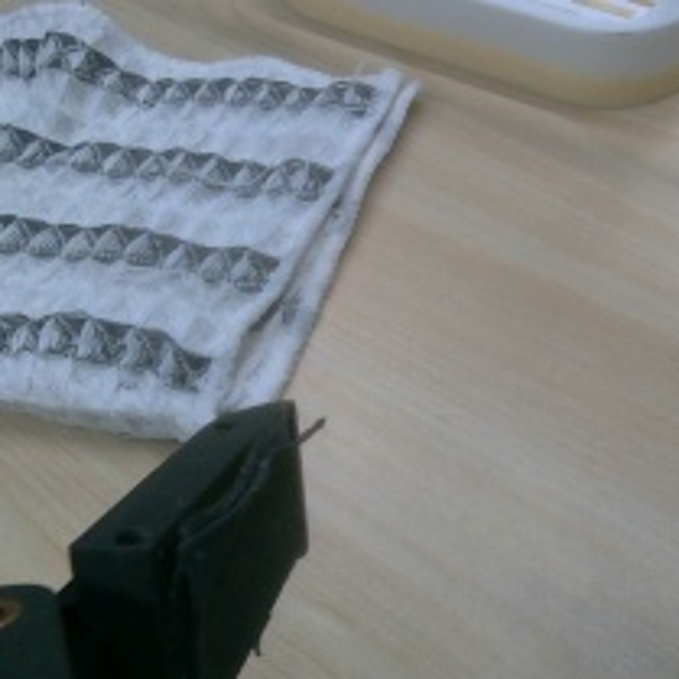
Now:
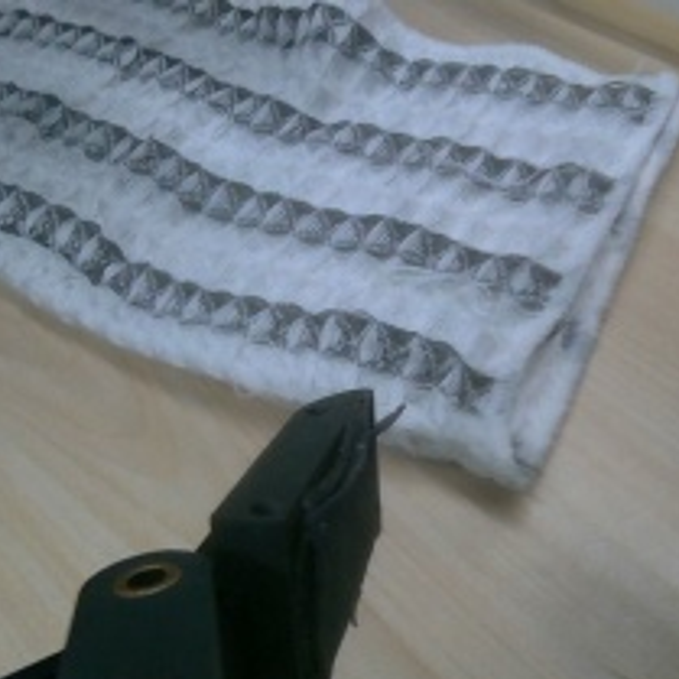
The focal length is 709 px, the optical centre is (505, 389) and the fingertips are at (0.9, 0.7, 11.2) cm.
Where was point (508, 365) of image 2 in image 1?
[224, 344]
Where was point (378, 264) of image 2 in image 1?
[105, 269]
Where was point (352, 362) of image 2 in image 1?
[68, 358]
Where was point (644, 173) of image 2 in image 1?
[364, 161]
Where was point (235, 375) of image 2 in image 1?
out of view
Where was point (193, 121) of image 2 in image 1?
out of view
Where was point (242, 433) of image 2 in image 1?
out of view
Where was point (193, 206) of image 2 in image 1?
out of view
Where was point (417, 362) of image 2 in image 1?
[134, 351]
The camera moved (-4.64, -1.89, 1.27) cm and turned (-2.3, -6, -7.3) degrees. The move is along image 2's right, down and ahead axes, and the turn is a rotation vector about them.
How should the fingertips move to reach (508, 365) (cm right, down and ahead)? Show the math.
Match in image 1: (224, 344)
Lens distortion: small
Without the rotation = (224, 344) rotated by (2.3, 6, 7.3) degrees = (315, 288)
Parallax in x = 315 - 508 = -193 px
Pixels from centre = 315 - 505 = -190 px
Depth = (focal length * move right - pixels from centre * move ahead) / parallax = (709 * (-4.64) - (-190) * 1.27) / (-193) = (-3289.76 - (-241.3)) / (-193) = -3048.46 / (-193) = 15.8 cm
Right of the camera = (x - centre x) * depth / focal length = (508 - 505) * 15.8 / 709 = 0.1 cm
Down from the camera = (y - centre y) * depth / focal length = (365 - 389) * 15.8 / 709 = -0.5 cm
From the fingertips = (right, down, depth) - fingertips = (0.1, -0.5, 15.8) - (0.9, 0.7, 11.2) = (-0.8, -1.2, 4.6) cm
Between the fingers? no
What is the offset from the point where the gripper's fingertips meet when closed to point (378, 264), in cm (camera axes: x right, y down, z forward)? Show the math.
Match in image 1: (105, 269)
Lens distortion: small
Without the rotation = (105, 269) rotated by (2.3, 6, 7.3) degrees = (214, 203)
Parallax in x = 214 - 378 = -164 px
Pixels from centre = 214 - 505 = -291 px
Depth = (focal length * move right - pixels from centre * move ahead) / parallax = (709 * (-4.64) - (-291) * 1.27) / (-164) = (-3289.76 - (-369.57)) / (-164) = -2920.19 / (-164) = 17.8 cm
Right of the camera = (x - centre x) * depth / focal length = (378 - 505) * 17.8 / 709 = -3.2 cm
Down from the camera = (y - centre y) * depth / focal length = (264 - 389) * 17.8 / 709 = -3.1 cm
From the fingertips = (right, down, depth) - fingertips = (-3.2, -3.1, 17.8) - (0.9, 0.7, 11.2) = (-4.1, -3.8, 6.6) cm
Between the fingers? no
